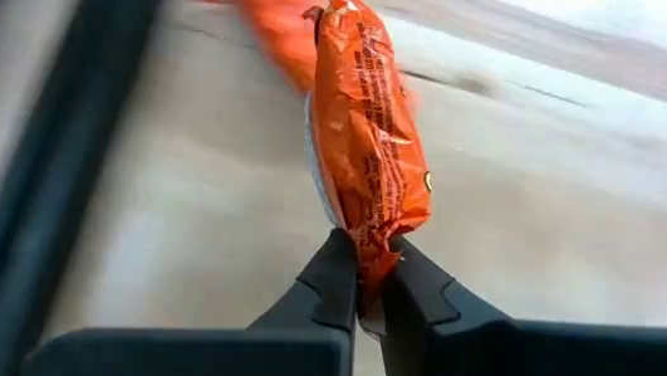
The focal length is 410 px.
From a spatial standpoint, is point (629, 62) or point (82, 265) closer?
point (82, 265)

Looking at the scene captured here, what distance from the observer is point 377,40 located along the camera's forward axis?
0.10 meters

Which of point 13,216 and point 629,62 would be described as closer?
point 13,216

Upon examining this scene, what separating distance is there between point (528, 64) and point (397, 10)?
5.5 centimetres

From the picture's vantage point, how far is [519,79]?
0.15 meters

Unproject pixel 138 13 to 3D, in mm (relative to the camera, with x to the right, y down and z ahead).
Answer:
(-68, -61, 139)

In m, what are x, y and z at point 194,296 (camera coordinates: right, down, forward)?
(-0.045, 0.035, 0.131)

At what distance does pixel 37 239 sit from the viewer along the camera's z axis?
0.413 feet

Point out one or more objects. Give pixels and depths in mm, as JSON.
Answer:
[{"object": "orange crinkly wrapped candy packet", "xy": [363, 125], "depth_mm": 89}]

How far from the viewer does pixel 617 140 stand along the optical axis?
0.16m

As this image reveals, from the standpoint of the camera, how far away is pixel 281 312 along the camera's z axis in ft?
0.21

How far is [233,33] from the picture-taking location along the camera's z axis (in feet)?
0.47

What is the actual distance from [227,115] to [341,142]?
0.07 meters

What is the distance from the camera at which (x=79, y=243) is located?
0.13 meters

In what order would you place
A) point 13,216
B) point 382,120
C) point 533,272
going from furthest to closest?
point 533,272 → point 13,216 → point 382,120

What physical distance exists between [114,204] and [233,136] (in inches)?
1.75

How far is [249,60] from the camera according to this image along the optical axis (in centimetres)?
14.4

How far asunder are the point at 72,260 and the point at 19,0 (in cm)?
9.1
